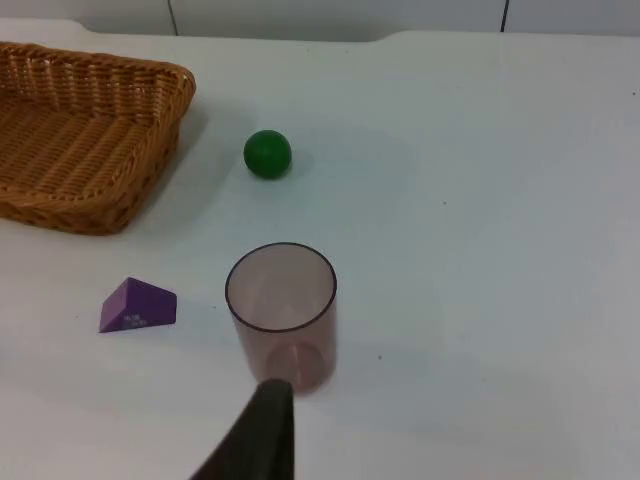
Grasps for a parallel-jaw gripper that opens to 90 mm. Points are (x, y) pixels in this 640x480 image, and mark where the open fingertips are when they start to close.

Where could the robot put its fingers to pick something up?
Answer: [[214, 321], [353, 299]]

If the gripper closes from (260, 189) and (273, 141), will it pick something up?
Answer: Yes

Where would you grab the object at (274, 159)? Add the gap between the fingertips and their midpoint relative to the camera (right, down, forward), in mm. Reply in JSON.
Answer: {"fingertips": [[227, 173], [310, 156]], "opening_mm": 80, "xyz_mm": [-47, -87, 576]}

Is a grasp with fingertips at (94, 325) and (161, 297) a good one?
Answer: No

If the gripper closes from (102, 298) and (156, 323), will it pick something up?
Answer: No

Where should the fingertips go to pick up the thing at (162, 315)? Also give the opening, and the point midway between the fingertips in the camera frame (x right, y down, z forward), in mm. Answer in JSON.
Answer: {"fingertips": [[133, 275], [133, 348]], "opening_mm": 71, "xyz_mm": [-144, 41, 476]}

